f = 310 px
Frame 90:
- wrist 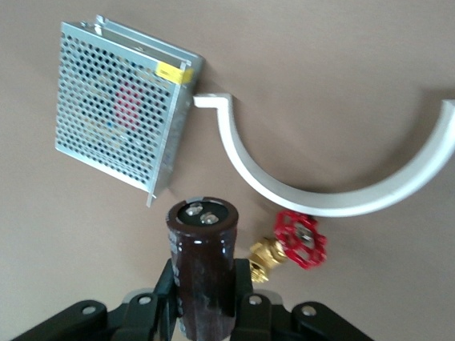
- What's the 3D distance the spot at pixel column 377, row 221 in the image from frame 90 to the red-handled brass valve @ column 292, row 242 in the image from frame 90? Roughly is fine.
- roughly 8 centimetres
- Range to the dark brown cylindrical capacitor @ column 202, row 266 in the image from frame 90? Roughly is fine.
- roughly 12 centimetres
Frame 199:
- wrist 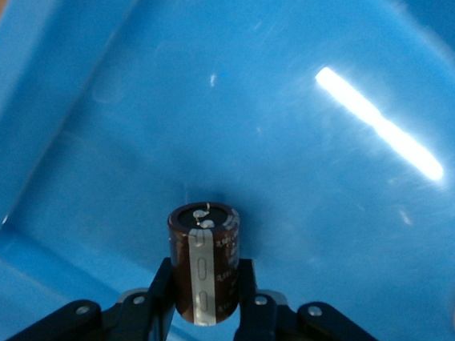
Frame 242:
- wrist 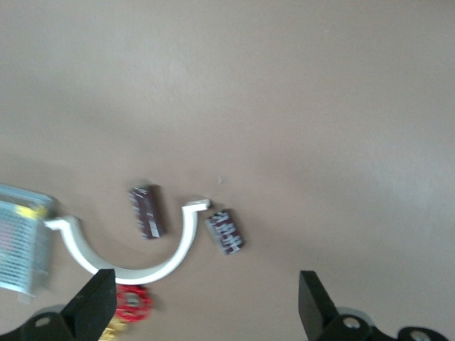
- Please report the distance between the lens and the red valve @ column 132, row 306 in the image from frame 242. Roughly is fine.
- roughly 37 centimetres
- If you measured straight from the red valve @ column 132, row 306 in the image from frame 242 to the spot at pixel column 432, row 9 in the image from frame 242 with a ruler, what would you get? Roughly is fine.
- roughly 47 centimetres
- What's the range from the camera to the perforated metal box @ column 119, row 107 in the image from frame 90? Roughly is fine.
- roughly 24 centimetres
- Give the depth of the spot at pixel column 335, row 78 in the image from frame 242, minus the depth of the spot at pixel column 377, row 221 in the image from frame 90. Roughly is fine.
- 8 centimetres
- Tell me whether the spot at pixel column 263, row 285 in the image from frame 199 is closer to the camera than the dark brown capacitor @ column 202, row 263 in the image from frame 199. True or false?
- false
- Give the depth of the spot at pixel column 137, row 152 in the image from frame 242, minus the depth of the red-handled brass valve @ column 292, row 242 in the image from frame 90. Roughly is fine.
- 13 centimetres
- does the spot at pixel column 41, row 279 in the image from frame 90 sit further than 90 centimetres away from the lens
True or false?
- false
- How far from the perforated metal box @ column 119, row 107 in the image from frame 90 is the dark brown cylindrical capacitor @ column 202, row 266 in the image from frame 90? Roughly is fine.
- roughly 16 centimetres
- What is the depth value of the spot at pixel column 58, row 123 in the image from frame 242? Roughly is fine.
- roughly 38 centimetres
